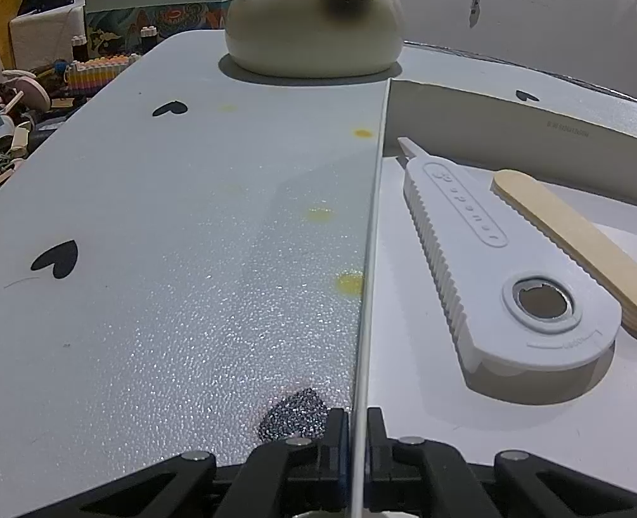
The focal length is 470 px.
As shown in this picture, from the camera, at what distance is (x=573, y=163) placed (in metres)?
0.309

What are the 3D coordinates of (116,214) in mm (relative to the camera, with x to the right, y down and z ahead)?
(-118, -28, 259)

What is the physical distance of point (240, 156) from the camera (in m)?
0.308

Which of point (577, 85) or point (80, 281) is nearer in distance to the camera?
point (80, 281)

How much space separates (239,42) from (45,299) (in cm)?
30.3

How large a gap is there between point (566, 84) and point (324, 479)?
60.4cm

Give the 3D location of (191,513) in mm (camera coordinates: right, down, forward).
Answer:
(-23, 44, 73)

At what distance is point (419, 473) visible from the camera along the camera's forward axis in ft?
0.303

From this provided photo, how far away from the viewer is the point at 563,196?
302mm

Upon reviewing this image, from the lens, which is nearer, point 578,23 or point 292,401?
point 292,401

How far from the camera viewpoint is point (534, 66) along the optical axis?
1.131 metres

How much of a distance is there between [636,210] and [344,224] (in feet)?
0.759

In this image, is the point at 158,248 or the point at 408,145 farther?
the point at 408,145

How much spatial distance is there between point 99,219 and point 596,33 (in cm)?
132.0

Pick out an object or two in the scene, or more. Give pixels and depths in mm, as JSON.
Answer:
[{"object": "cat-shaped ceramic pot", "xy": [312, 20], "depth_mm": 381}, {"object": "wooden stick", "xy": [582, 242], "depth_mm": 235}, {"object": "white plastic opener", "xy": [487, 280], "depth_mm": 205}, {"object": "white table", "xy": [106, 293], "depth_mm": 212}]

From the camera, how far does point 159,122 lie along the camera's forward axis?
1.144 ft

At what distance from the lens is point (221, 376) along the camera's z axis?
0.594 feet

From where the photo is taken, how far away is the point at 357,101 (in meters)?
0.390
